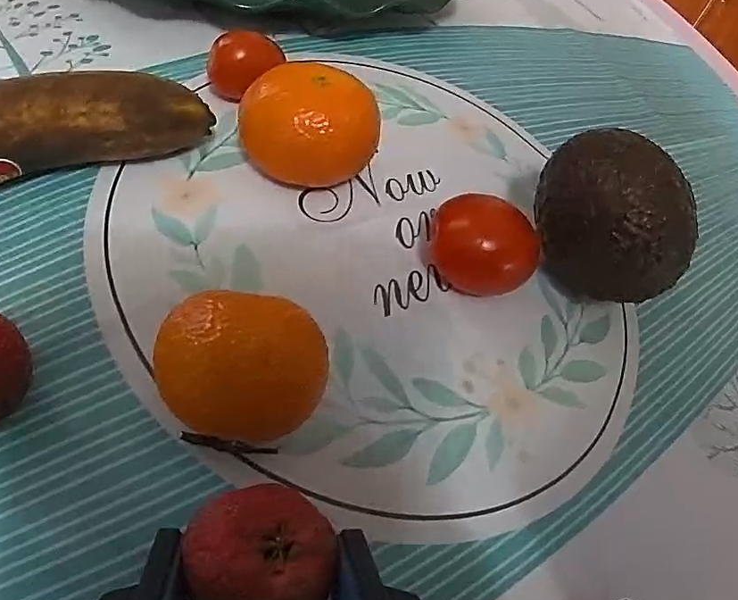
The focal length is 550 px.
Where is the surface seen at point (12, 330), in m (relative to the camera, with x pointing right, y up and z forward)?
(-0.083, -0.004, 0.110)

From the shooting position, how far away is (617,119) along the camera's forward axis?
29.3 centimetres

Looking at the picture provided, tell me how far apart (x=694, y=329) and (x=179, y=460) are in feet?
0.720

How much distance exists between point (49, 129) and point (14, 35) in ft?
0.390

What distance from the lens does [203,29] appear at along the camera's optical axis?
22.7 cm

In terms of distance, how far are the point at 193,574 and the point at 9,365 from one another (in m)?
0.064

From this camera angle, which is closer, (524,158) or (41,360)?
(41,360)

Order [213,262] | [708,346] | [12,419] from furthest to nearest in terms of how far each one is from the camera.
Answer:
[708,346] > [213,262] > [12,419]

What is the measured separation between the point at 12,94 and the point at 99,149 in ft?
0.114

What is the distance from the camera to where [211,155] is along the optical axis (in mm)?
183

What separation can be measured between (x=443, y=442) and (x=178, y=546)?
81mm

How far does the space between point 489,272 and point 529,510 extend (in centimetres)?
7.1

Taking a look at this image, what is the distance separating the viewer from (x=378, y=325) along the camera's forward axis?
0.165 metres

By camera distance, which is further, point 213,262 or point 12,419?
point 213,262

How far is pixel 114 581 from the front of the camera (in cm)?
10.6

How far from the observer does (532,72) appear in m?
0.286

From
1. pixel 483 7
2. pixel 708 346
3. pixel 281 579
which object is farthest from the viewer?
pixel 483 7

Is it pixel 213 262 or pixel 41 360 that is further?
pixel 213 262

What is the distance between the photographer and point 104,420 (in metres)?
0.126

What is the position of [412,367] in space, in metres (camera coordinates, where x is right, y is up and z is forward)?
(0.013, -0.019, 0.161)

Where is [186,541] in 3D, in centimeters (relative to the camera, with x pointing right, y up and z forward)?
(-3.6, -4.8, 9.7)

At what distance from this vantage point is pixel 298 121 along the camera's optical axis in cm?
16.2

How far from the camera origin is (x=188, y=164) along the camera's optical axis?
0.178 metres
